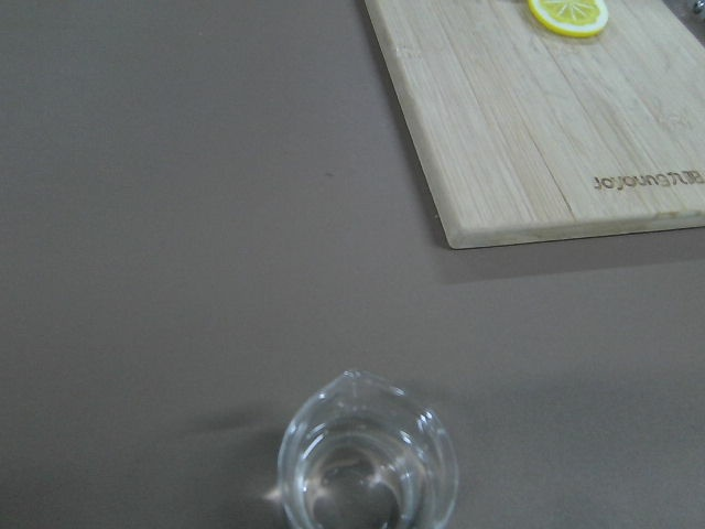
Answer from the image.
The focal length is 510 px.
the point at x=539, y=220 depth from viewpoint	261 mm
depth reading for the point at x=682, y=263	277 mm
camera range to the point at x=387, y=247	262 mm
Distance (the point at x=379, y=95, the point at x=387, y=247)	120 mm
viewer distance to the point at x=663, y=467	214 mm
